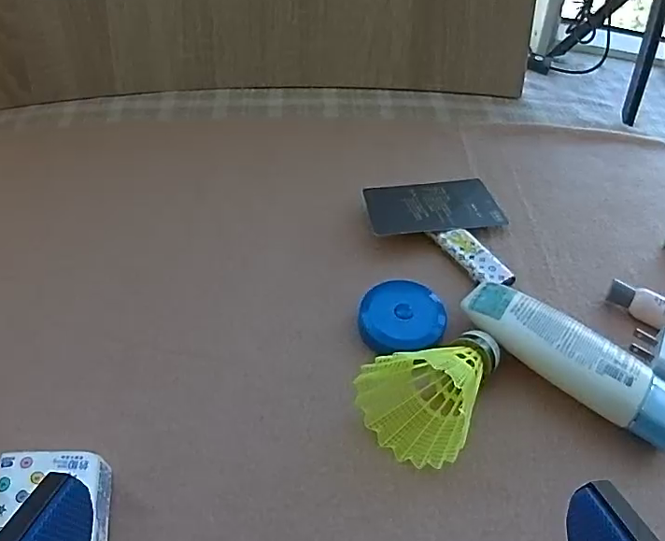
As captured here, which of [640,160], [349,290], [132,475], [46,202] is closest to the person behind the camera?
[132,475]

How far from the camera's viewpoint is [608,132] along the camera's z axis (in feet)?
1.575

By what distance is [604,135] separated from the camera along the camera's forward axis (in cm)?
47.9

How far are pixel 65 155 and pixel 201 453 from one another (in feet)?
0.967

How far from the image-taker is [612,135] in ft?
1.573

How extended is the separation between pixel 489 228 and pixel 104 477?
0.945 ft

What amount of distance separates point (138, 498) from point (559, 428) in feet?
0.729

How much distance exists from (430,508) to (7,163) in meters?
0.425

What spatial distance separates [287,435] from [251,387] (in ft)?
0.113

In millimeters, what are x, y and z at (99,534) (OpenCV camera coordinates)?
(-105, 117, 225)

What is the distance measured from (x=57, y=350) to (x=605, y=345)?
312 mm

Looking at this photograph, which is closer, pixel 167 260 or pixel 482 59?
pixel 167 260

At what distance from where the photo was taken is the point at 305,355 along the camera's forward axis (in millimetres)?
316

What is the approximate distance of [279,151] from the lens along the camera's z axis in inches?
17.31

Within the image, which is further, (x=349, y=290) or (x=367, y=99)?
(x=367, y=99)

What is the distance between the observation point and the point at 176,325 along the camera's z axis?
1.075ft

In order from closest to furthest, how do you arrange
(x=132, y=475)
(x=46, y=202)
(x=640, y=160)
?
(x=132, y=475) → (x=46, y=202) → (x=640, y=160)

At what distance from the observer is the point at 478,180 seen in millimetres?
410

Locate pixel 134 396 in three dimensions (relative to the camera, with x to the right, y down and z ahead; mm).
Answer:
(-107, 67, 294)

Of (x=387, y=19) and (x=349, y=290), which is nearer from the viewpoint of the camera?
(x=349, y=290)

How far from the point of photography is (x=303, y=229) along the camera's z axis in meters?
0.382

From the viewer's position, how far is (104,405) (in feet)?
0.952

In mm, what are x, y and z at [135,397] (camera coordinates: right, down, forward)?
(-106, 68, 294)
